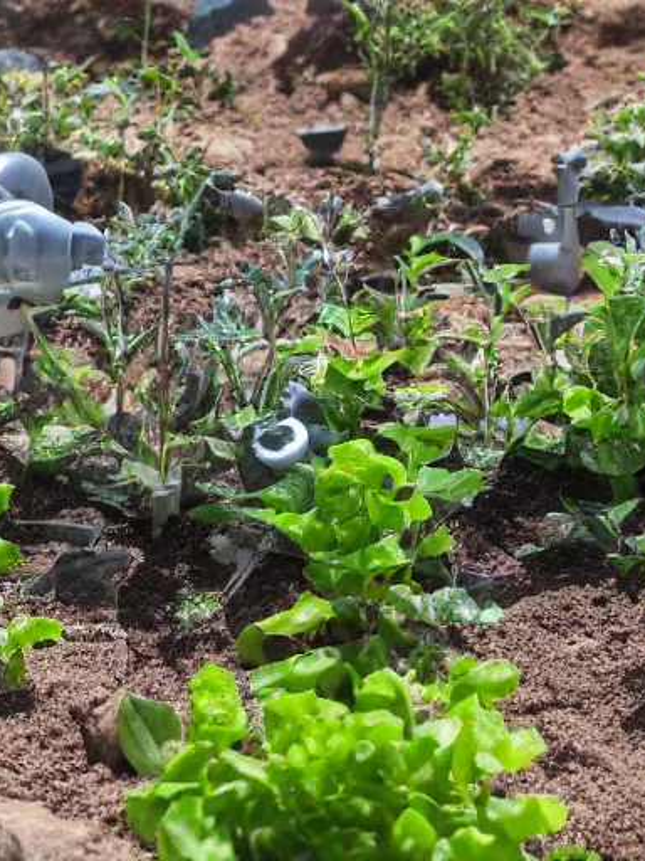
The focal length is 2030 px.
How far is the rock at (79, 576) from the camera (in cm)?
338.3
